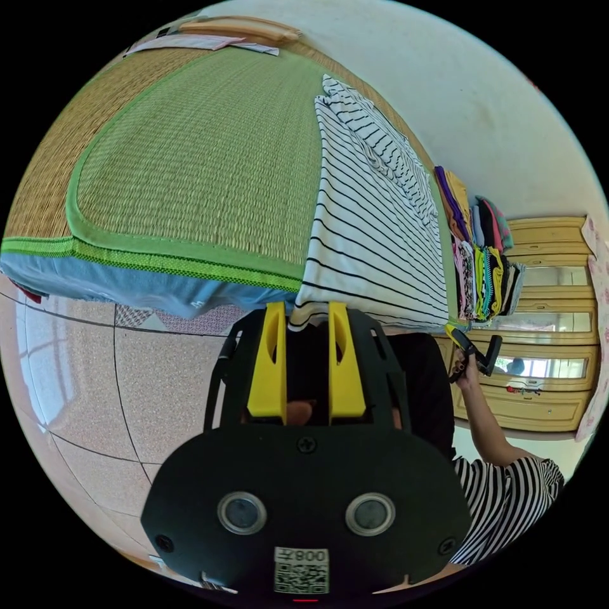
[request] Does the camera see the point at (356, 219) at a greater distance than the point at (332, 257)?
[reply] Yes.
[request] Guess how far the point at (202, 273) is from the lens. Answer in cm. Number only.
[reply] 16.9
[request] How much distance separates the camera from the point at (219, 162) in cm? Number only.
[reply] 17.0
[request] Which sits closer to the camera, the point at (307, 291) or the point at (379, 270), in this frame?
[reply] point at (307, 291)
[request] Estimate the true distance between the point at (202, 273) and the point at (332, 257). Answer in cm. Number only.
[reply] 18.7
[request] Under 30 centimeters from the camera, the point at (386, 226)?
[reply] No.
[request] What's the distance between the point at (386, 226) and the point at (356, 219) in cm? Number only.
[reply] 12.7
